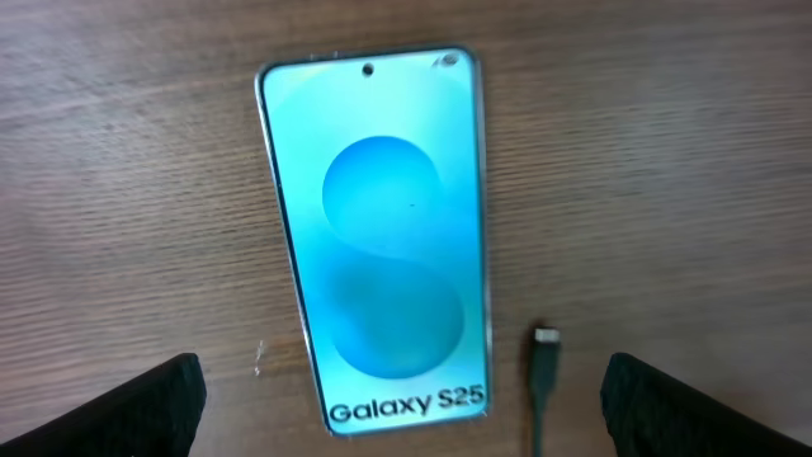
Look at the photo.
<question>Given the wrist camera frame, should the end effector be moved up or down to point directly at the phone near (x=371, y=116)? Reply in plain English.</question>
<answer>In my own camera frame, to point at the phone I have to go up.</answer>
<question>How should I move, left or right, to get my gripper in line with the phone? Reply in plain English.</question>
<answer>Measured against the claw, the phone lies left.</answer>
